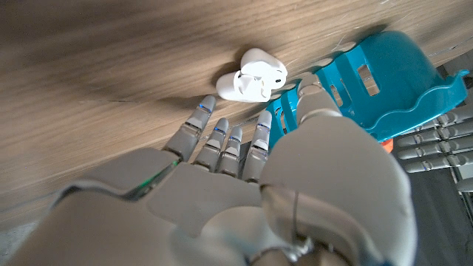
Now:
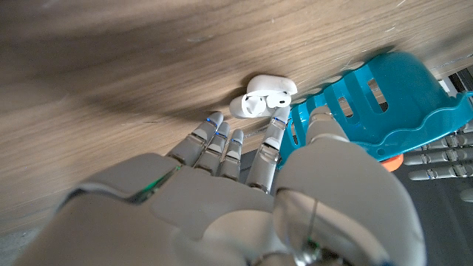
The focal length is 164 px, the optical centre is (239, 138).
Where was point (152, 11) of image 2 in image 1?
out of view
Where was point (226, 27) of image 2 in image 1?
out of view
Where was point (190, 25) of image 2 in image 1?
out of view
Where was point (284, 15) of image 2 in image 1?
out of view
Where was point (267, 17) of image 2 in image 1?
out of view
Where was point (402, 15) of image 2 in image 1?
out of view
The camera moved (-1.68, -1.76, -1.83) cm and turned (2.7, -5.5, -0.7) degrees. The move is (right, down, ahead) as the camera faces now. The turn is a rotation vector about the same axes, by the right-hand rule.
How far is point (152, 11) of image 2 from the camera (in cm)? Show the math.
In image 1: out of view, so can't triangulate
Depth ≈ 6.1 cm
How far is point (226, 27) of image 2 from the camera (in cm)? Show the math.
In image 1: out of view, so can't triangulate
Depth ≈ 7.7 cm
